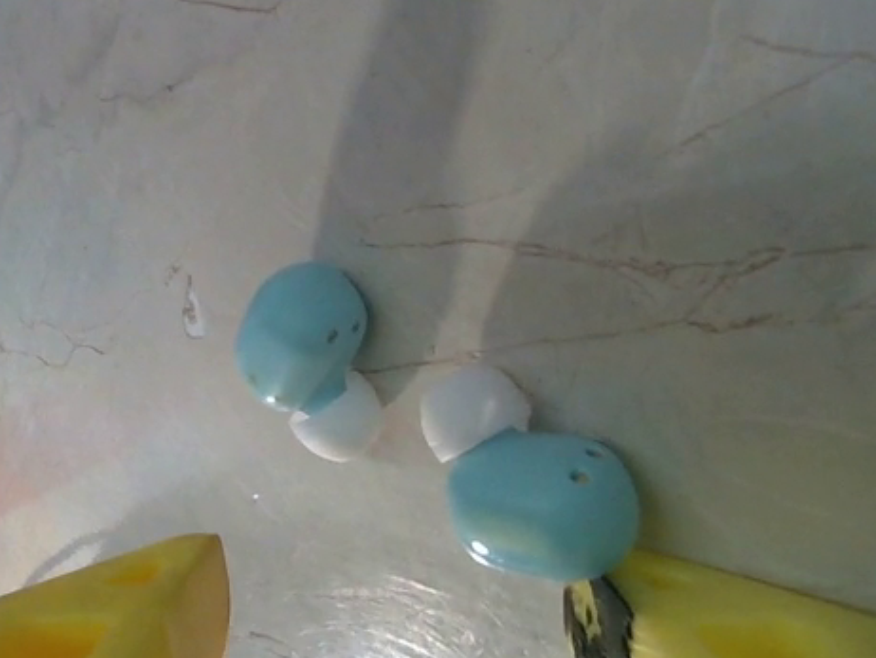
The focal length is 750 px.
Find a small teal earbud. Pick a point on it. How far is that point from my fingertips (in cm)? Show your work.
Where the fingertips would meet: at (399, 573), depth ~ 9.3 cm
Small teal earbud: at (545, 507), depth ~ 8.0 cm
Forward = object depth - fingertip depth = 8.0 - 9.3 = -1.3 cm
Right of the fingertips ~ 1.5 cm
Down from the fingertips ~ -1.2 cm
Distance = sqrt(forward**2 + right**2 + down**2) = sqrt((-1.3)**2 + 1.5**2 + (-1.2)**2) = 2.3 cm
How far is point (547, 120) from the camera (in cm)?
7.5
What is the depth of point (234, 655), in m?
0.162
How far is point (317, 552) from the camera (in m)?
0.127
